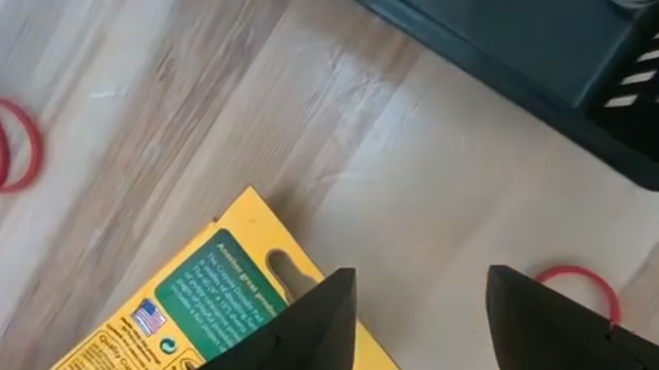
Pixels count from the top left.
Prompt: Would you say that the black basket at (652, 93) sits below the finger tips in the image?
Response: No

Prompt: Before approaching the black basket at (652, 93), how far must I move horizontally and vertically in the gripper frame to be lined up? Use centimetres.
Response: Right 4.9 centimetres and up 4.4 centimetres

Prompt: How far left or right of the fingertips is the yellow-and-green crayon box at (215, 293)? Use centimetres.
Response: Left 6.2 centimetres

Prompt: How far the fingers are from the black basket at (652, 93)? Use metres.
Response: Roughly 0.066 metres

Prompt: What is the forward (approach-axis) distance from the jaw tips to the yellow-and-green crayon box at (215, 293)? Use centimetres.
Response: Roughly 2.7 centimetres

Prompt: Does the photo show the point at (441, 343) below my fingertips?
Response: Yes

